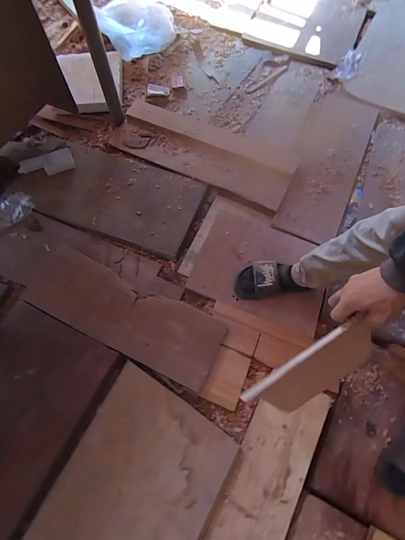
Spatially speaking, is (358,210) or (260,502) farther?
(358,210)

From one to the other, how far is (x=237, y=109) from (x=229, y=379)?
100.1 cm

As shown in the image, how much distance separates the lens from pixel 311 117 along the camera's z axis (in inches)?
44.64

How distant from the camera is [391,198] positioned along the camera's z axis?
1.009 m

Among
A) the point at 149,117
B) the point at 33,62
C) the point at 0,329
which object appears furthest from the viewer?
the point at 149,117

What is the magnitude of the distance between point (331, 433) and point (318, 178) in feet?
2.602

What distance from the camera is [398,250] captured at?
374mm

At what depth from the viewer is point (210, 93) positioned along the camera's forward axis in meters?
1.187

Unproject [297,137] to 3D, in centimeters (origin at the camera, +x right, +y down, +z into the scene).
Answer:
(35.2, -49.0, 109.2)

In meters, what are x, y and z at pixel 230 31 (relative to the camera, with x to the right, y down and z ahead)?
(0.123, -1.059, 1.309)

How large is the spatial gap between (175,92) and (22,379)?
112.9cm

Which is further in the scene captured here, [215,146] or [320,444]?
[215,146]

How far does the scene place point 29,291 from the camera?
0.841 meters

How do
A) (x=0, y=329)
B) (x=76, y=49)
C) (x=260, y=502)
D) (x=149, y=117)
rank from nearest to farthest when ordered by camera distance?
1. (x=260, y=502)
2. (x=0, y=329)
3. (x=149, y=117)
4. (x=76, y=49)

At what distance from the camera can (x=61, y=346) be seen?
0.764m

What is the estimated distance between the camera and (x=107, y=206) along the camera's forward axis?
964 millimetres

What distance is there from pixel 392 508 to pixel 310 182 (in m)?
0.928

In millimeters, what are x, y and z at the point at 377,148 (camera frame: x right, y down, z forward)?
(636, -441, 1074)

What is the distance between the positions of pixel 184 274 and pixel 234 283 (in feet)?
0.505

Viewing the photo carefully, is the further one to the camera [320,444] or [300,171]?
[300,171]

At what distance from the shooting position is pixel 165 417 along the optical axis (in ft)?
2.300

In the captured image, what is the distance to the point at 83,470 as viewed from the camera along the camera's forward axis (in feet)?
2.094

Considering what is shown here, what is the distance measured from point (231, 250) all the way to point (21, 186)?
29.69 inches
